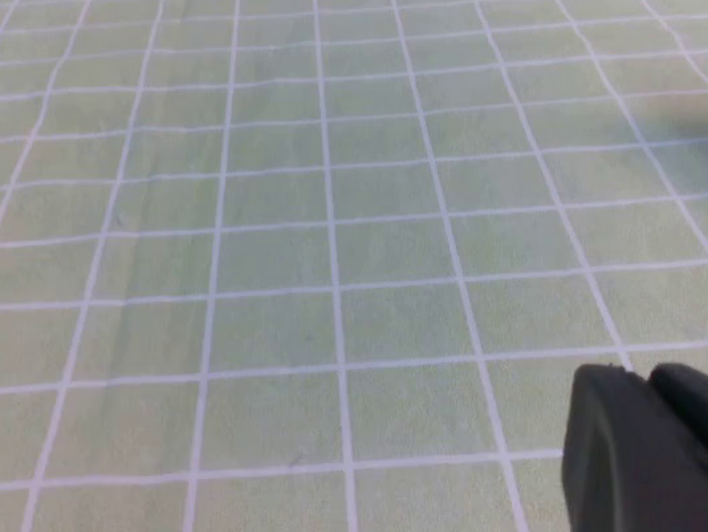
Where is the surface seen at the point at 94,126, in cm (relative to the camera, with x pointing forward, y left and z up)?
(39.4, 12.9, 6.9)

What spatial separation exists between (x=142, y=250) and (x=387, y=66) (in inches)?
6.88

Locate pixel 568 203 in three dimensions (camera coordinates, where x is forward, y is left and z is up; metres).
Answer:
(0.333, -0.088, 0.026)

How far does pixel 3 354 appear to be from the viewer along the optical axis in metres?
0.285

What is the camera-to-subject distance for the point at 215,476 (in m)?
0.244

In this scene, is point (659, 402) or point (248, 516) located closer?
point (659, 402)

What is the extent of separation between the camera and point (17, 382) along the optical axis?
0.902ft

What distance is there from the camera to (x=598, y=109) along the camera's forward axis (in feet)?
1.259

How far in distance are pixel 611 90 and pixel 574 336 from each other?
16.7 centimetres

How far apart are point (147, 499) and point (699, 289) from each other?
202 millimetres

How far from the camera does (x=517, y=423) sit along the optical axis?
25.4cm

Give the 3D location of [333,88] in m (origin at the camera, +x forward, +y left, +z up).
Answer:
(0.412, 0.011, 0.092)

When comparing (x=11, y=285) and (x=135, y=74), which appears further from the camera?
(x=135, y=74)

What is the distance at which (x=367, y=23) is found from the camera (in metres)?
0.463

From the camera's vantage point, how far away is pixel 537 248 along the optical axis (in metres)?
0.314

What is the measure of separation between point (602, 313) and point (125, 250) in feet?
0.611

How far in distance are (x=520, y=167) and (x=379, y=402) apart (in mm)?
141

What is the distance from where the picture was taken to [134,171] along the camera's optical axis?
0.365 m

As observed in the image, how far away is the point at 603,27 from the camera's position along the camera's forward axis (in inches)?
17.49

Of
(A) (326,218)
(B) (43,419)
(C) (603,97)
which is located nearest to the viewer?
(B) (43,419)

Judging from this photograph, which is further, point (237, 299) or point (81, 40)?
point (81, 40)

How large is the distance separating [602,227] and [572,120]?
7.8cm

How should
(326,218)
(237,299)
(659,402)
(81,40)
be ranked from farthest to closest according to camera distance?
(81,40), (326,218), (237,299), (659,402)
